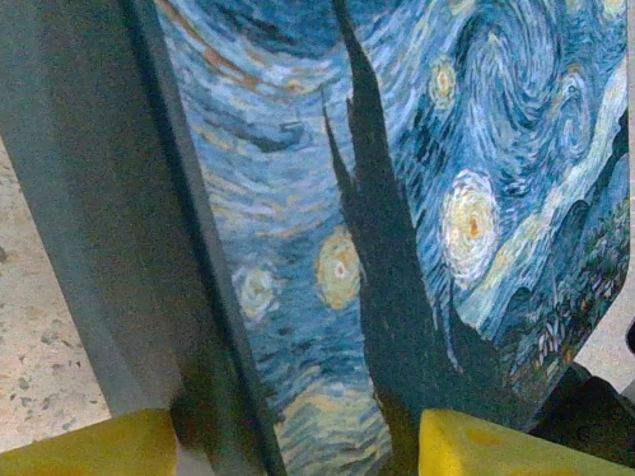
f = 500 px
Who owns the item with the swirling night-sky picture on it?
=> The photo can't tell me who owns it.
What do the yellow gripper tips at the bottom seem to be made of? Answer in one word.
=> Plastic
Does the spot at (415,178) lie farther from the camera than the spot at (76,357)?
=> No
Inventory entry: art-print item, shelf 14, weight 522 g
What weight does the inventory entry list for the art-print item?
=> 522 g
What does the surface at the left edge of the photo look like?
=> It is a pale beige surface with scattered darker speckles.
